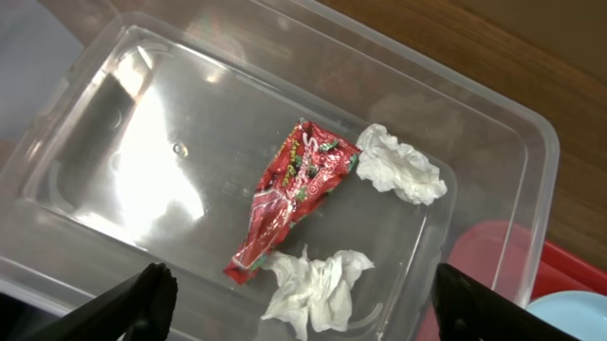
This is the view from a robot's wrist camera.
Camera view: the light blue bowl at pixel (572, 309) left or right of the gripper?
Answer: Right.
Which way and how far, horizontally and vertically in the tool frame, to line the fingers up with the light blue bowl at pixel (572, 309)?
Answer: Move the gripper 23.0 centimeters right and 14.8 centimeters down.
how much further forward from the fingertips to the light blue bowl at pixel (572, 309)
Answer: 11.2 centimeters along the approach axis.
